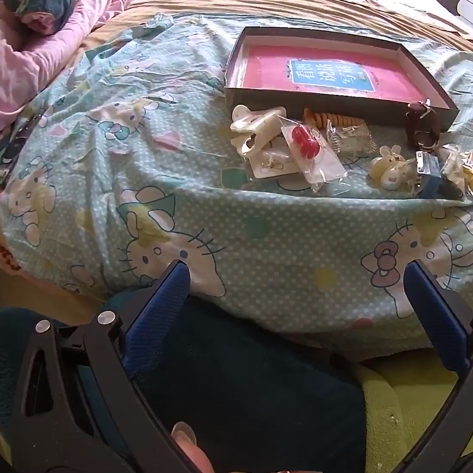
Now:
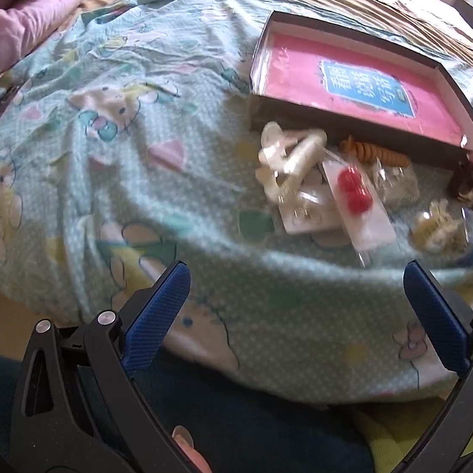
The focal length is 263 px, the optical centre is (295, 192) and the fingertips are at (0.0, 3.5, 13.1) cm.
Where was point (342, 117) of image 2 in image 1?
[299, 93]
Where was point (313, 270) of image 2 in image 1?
[274, 197]
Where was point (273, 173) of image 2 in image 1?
[245, 140]
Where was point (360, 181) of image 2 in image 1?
[308, 133]
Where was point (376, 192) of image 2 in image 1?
[328, 144]
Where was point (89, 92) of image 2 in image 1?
[104, 108]
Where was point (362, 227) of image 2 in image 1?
[314, 167]
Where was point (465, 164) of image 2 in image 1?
[410, 113]
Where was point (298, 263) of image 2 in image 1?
[262, 194]
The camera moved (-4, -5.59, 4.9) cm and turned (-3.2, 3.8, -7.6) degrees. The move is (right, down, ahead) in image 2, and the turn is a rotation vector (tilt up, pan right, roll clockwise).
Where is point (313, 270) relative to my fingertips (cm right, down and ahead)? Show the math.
Match in image 1: (274, 197)
Lens distortion: small
Corrected for the turn = (274, 197) rotated by (3.2, -3.8, 7.6) degrees = (257, 178)
Parallax in y = 178 - 270 = -92 px
Pixels from centre = 178 - 192 = -14 px
Depth = (focal length * move down - pixels from centre * move ahead) / parallax = (263 * (-5.59) - (-14) * 4.9) / (-92) = (-1470.17 - (-68.6)) / (-92) = -1401.57 / (-92) = 15.2 cm
Right of the camera ~ 1.1 cm
Down from the camera ~ 4.7 cm
Offset = (right, down, depth) - fingertips = (1.1, 4.7, 15.2) - (0.0, 3.5, 13.1) = (1.1, 1.2, 2.1) cm
Between the fingers? no
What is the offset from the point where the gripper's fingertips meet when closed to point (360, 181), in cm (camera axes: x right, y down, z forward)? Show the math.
Match in image 1: (308, 133)
Lens distortion: small
Corrected for the turn = (308, 133) rotated by (3.2, -3.8, 7.6) degrees = (299, 119)
Parallax in y = 119 - 181 = -62 px
Pixels from centre = 119 - 192 = -73 px
Depth = (focal length * move down - pixels from centre * move ahead) / parallax = (263 * (-5.59) - (-73) * 4.9) / (-62) = (-1470.17 - (-357.7)) / (-62) = -1112.47 / (-62) = 17.9 cm
Right of the camera = (x - centre x) * depth / focal length = (360 - 295) * 17.9 / 263 = 4.4 cm
Down from the camera = (y - centre y) * depth / focal length = (181 - 192) * 17.9 / 263 = -0.7 cm
Offset = (right, down, depth) - fingertips = (4.4, -0.7, 17.9) - (0.0, 3.5, 13.1) = (4.4, -4.2, 4.8) cm
Between the fingers? no
